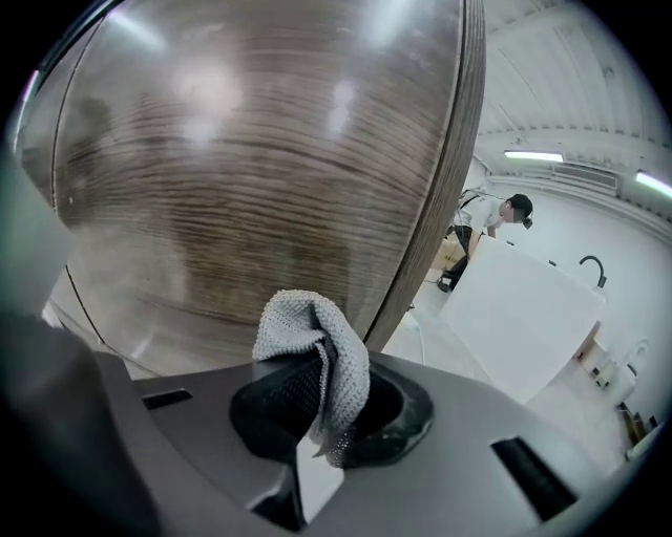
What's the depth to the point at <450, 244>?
Close to 2.10 metres.
